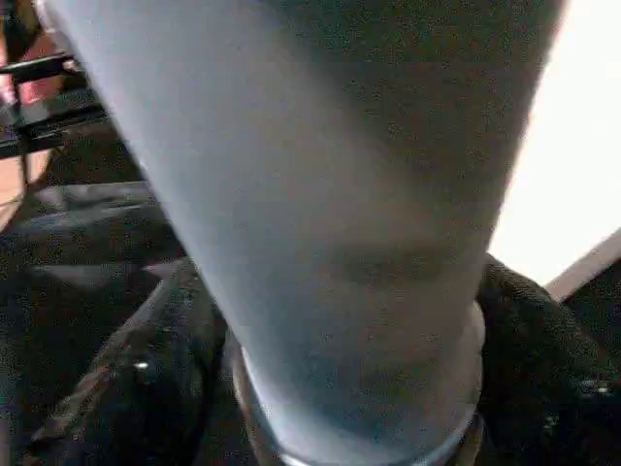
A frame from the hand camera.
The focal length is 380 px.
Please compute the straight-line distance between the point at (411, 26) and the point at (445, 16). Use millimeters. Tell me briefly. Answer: Around 3mm.
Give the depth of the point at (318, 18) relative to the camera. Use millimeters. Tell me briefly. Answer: About 32mm.
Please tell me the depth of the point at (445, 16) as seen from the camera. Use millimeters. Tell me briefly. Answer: Maybe 32mm.
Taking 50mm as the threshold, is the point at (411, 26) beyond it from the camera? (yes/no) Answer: No
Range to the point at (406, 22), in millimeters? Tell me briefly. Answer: 32mm or so.
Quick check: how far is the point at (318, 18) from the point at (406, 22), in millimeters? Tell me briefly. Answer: Roughly 7mm.
